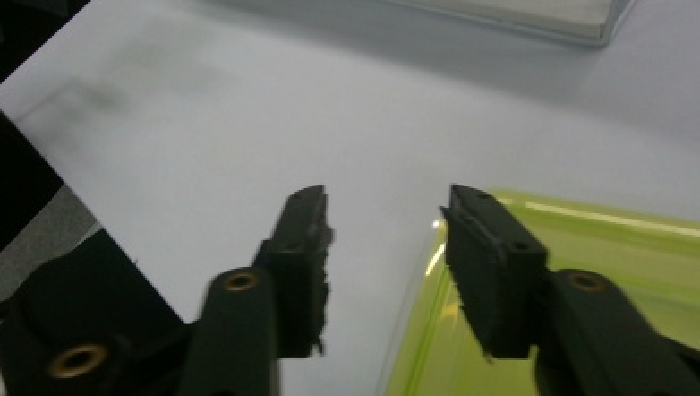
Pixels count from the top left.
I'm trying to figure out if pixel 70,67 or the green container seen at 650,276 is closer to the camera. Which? the green container seen at 650,276
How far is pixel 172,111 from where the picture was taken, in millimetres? 344 mm
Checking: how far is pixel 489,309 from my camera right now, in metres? 0.078 m
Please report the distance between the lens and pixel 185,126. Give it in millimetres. 329 mm
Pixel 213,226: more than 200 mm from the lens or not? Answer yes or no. yes
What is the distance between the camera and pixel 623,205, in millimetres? 186 mm
